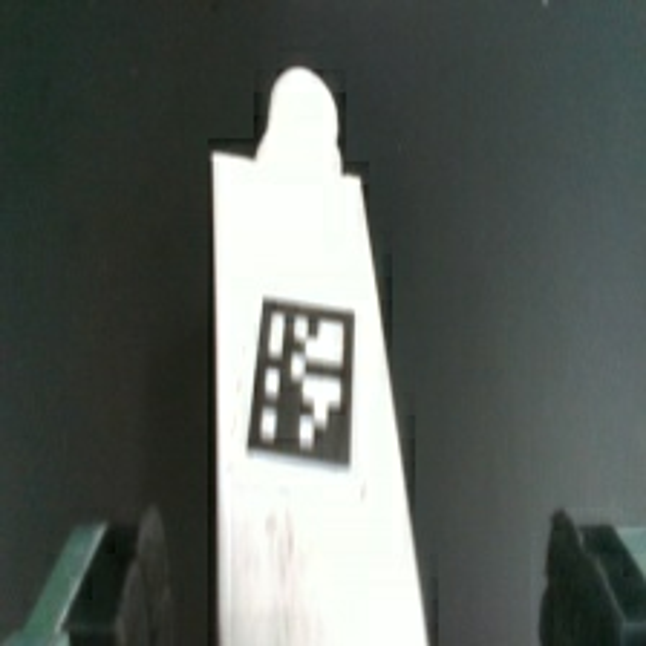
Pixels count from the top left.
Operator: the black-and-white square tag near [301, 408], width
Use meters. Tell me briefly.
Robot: To fit around the black-and-white square tag near [301, 408], the fingers should spread 0.019 m.
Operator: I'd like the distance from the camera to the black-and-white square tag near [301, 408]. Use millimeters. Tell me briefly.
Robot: The black-and-white square tag near [301, 408] lies at roughly 88 mm from the camera.
